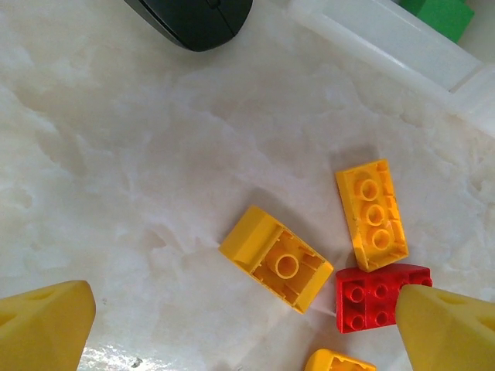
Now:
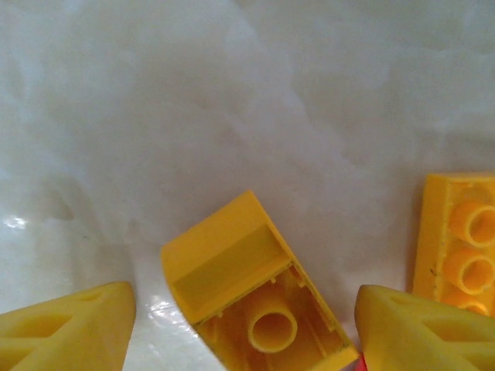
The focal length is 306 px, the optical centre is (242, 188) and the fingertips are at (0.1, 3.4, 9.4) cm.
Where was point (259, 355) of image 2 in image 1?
[284, 283]
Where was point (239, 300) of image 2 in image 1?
[266, 254]
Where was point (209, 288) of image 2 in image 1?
[251, 254]
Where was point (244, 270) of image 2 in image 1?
[264, 239]
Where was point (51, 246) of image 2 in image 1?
[157, 263]
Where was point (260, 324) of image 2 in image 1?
[280, 264]
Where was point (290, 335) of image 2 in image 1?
[296, 265]
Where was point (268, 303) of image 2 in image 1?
[280, 253]
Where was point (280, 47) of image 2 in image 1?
[247, 132]
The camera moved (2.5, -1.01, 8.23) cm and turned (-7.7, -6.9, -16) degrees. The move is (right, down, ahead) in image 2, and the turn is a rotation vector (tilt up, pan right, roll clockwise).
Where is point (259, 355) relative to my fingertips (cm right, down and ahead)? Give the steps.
Same point in image 1: (284, 283)
Lens distortion: small
Without the rotation = (284, 283) rotated by (7.7, 6.9, 16) degrees = (298, 254)
Parallax in y = 254 − 355 = -101 px
Pixels from centre = 254 − 188 = 66 px
Depth = (focal length × move down − pixels from centre × move ahead) / parallax = (306 × (-1.01) − 66 × 8.23) / (-101) = (-309.06 − 543.18) / (-101) = -852.24 / (-101) = 8.4 cm
Right of the camera = (x − centre x) × depth / focal length = (259 − 242) × 8.4 / 306 = 0.5 cm
Down from the camera = (y − centre y) × depth / focal length = (355 − 188) × 8.4 / 306 = 4.6 cm
Offset = (right, down, depth) − fingertips = (0.5, 4.6, 8.4) − (0.1, 3.4, 9.4) = (0.4, 1.2, -1.0) cm
Between the fingers? yes
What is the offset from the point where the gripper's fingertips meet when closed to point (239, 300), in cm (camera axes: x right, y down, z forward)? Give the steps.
Same point in image 1: (266, 254)
Lens distortion: small
Without the rotation = (266, 254) rotated by (7.7, 6.9, 16) degrees = (289, 222)
Parallax in y = 222 − 300 = -78 px
Pixels from centre = 222 − 188 = 34 px
Depth = (focal length × move down − pixels from centre × move ahead) / parallax = (306 × (-1.01) − 34 × 8.23) / (-78) = (-309.06 − 279.82) / (-78) = -588.88 / (-78) = 7.5 cm
Right of the camera = (x − centre x) × depth / focal length = (239 − 242) × 7.5 / 306 = -0.1 cm
Down from the camera = (y − centre y) × depth / focal length = (300 − 188) × 7.5 / 306 = 2.7 cm
Offset = (right, down, depth) − fingertips = (-0.1, 2.7, 7.5) − (0.1, 3.4, 9.4) = (-0.2, -0.7, -1.9) cm
Between the fingers? maybe
